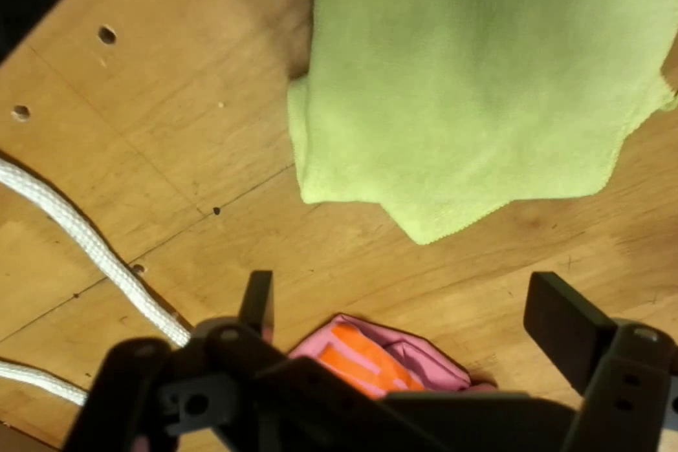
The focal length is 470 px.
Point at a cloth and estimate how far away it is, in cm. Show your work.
Position in the image: (386, 360)
Opposite edges: (304, 339), (466, 388)
Span in pixels = √((466 - 304)² + (388 - 339)²) = 169 px
Actual span ≈ 14.5 cm
Distance = focal length × actual span / span in pixels = 470 × 14.5 / 169 = 40.3 cm
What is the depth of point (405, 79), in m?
0.222
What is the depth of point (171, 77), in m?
0.267
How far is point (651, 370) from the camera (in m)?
0.095
